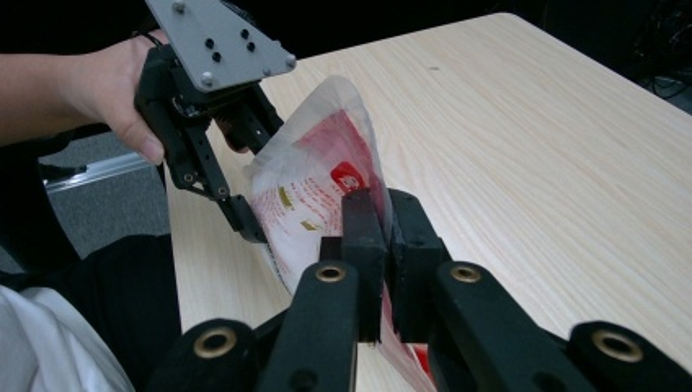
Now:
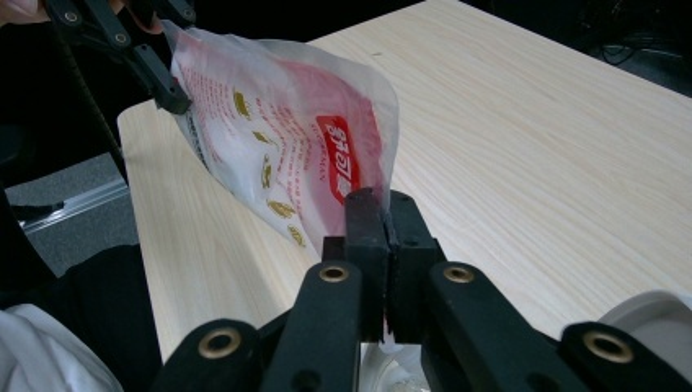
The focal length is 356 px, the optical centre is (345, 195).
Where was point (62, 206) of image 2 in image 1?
[85, 170]
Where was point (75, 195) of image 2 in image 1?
[99, 160]
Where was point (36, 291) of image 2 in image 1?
[59, 275]
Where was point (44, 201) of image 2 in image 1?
[68, 163]
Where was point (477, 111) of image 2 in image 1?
[540, 150]
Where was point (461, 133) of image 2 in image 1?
[521, 172]
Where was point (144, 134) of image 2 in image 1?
hidden
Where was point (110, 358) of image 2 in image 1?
[126, 357]
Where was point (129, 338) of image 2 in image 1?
[147, 339]
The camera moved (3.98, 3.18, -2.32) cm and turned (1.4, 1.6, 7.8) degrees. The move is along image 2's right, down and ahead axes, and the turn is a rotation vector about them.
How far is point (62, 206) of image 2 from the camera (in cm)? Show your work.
Same point in image 1: (85, 170)
Lens distortion: small
Corrected for the turn = (85, 170) rotated by (-1.4, -1.6, -7.8) degrees = (69, 215)
Parallax in y = 215 - 206 = 9 px, too small to triangulate
Depth by eye ≈ 125.3 cm
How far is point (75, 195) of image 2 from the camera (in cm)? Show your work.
Same point in image 1: (99, 160)
Lens distortion: small
Corrected for the turn = (99, 160) rotated by (-1.4, -1.6, -7.8) degrees = (82, 203)
Parallax in y = 203 - 195 = 8 px, too small to triangulate
Depth by eye ≈ 128.8 cm
